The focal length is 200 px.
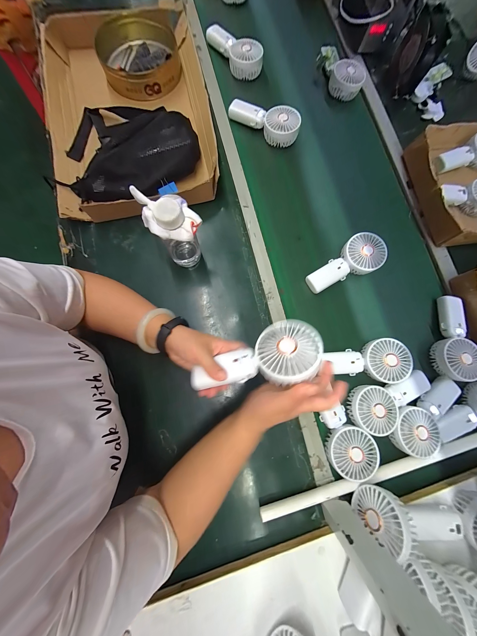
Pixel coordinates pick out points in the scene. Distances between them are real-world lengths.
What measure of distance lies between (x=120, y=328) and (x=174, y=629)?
47.4cm

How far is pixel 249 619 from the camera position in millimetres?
324

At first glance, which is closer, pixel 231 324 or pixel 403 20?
pixel 231 324

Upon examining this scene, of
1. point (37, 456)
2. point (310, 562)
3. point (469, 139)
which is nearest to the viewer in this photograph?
point (37, 456)

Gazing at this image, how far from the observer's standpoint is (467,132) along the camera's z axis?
0.529m

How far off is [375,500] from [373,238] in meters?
0.493

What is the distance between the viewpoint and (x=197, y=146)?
0.446m

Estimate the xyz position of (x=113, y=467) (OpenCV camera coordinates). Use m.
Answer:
(-0.147, 0.176, 0.236)

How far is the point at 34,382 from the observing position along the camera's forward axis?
0.197 metres

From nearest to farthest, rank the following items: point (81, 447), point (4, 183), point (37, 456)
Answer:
point (37, 456) → point (81, 447) → point (4, 183)

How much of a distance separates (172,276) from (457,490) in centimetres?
69.8

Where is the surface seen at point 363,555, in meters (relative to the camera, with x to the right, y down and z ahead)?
(0.165, 0.313, 0.265)

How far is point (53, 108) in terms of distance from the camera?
487 millimetres

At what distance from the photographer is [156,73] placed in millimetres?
463

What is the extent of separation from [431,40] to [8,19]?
4.221 feet

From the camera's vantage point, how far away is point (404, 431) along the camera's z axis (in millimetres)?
378

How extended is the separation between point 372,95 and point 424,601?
1.006 meters

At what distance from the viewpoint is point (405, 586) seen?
0.728 feet

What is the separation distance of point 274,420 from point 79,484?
21.5 cm

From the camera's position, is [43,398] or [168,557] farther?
[168,557]

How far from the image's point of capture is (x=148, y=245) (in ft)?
1.467

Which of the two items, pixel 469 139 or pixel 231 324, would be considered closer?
pixel 231 324

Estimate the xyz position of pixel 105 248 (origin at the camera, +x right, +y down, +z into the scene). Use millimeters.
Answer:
(-291, -152, 439)
